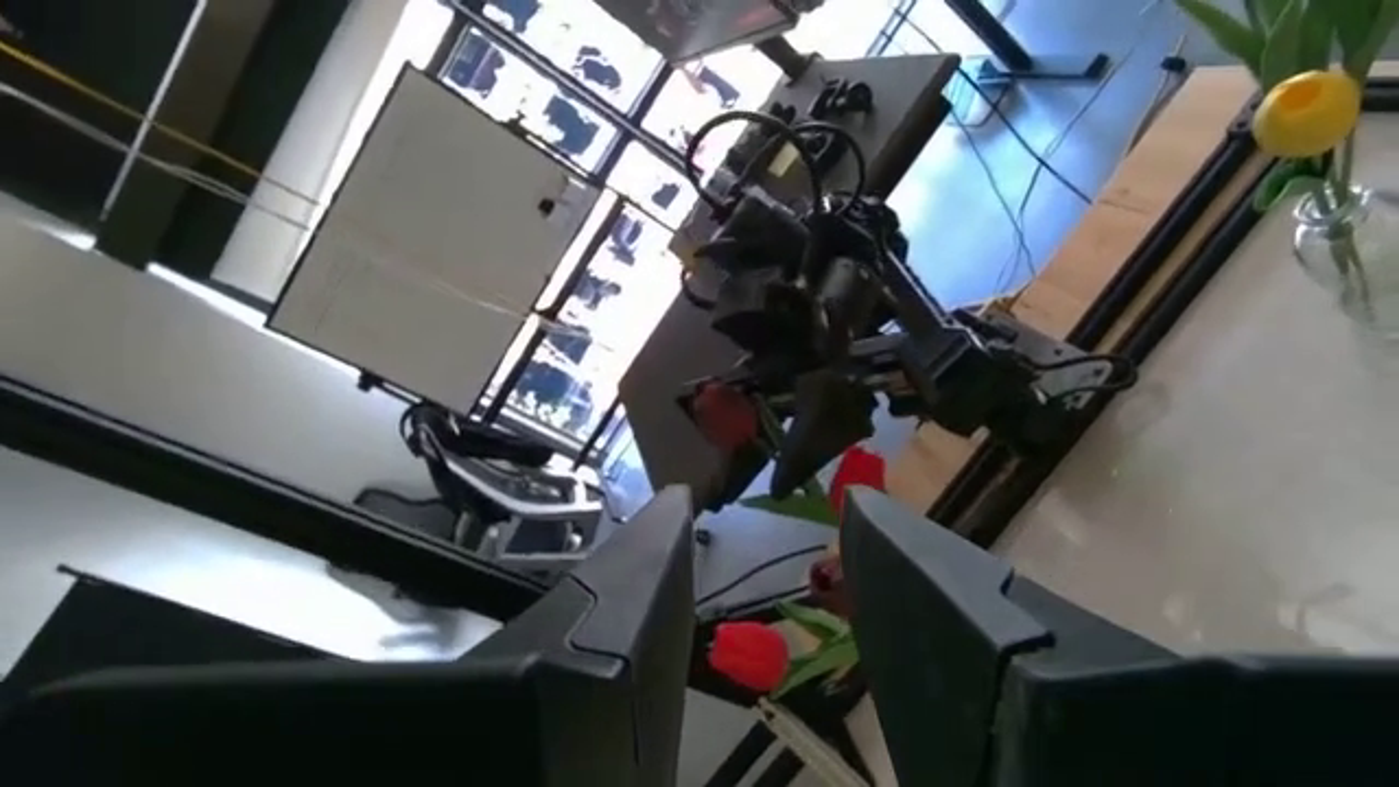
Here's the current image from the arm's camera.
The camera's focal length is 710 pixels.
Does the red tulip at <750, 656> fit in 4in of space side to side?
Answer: yes
